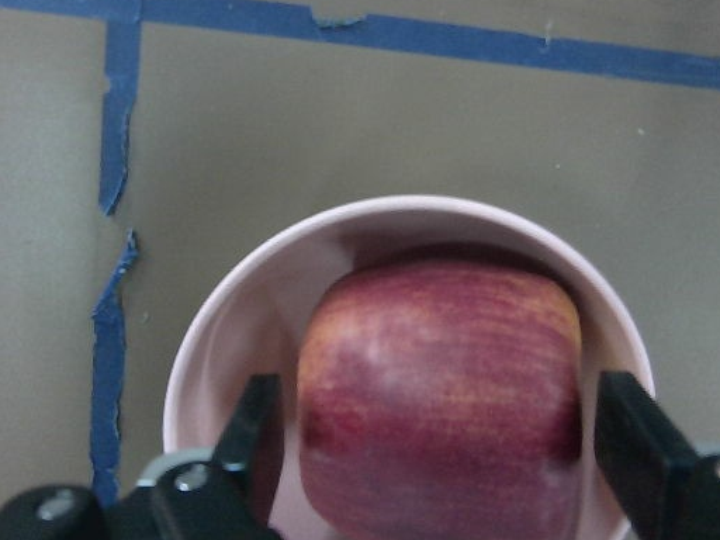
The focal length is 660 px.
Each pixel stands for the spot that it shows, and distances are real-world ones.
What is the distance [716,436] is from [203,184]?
19.0cm

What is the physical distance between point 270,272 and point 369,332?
0.03 metres

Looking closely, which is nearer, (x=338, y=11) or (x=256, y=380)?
(x=256, y=380)

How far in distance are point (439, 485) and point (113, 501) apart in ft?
0.43

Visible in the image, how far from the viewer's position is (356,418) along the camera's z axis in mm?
143

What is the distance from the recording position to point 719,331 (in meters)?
0.21

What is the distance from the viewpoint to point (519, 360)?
139mm

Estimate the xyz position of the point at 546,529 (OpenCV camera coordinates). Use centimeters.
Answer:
(4.1, 5.7, 14.5)

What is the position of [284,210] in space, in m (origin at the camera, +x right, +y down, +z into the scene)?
(-0.023, -0.019, 0.204)

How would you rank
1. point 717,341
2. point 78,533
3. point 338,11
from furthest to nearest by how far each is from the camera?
1. point 717,341
2. point 338,11
3. point 78,533

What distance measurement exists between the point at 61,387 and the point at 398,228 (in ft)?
0.42

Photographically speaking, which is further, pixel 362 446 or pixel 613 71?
pixel 613 71

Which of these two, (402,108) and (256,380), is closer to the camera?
(256,380)

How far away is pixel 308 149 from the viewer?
0.654 feet

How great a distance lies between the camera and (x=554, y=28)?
0.19 metres

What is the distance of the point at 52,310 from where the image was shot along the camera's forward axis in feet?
0.69

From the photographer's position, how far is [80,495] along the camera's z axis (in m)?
0.10

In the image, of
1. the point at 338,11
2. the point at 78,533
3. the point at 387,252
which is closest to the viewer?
the point at 78,533

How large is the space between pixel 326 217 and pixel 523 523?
0.08 metres

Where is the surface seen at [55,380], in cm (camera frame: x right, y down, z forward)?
(-9.6, 3.5, 21.5)

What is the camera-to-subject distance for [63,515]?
0.10 m

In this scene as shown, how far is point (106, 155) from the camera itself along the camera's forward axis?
0.654ft

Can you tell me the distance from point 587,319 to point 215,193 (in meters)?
0.11
